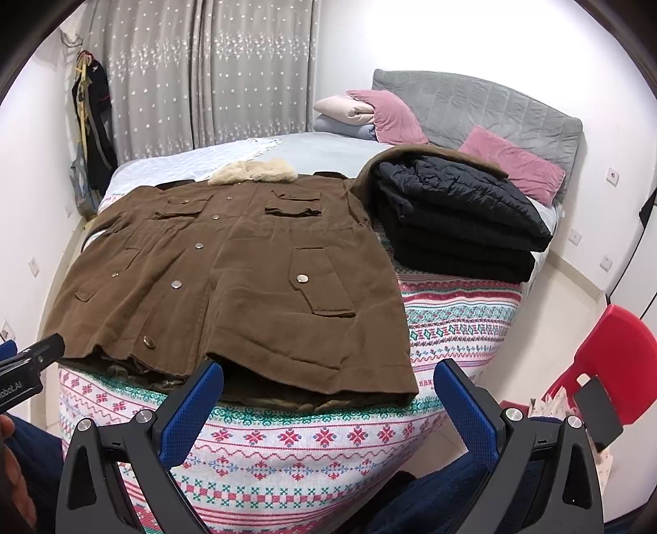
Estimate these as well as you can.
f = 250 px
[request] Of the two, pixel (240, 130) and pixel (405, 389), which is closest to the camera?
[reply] pixel (405, 389)
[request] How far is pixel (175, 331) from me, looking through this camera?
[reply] 8.9 inches
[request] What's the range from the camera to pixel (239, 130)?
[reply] 81.6 inches
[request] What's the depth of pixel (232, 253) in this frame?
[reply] 13.3 inches
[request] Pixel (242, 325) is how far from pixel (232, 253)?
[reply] 6.3 inches
